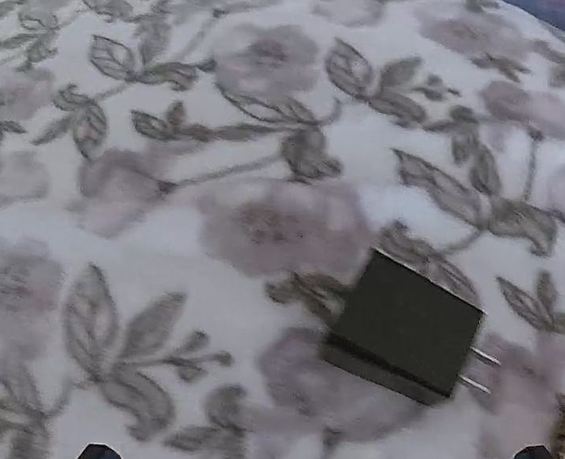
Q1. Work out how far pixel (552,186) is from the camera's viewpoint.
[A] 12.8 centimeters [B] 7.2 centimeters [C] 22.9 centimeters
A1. C

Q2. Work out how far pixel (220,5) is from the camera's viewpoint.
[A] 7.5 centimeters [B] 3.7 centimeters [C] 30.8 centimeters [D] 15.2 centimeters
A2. C

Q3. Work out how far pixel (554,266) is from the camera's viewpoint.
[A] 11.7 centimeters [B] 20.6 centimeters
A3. B

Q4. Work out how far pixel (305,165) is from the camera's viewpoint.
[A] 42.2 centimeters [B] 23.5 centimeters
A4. B

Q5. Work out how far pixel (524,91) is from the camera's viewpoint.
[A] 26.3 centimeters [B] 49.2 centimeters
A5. A

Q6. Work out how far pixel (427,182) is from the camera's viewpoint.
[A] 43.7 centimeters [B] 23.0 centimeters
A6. B

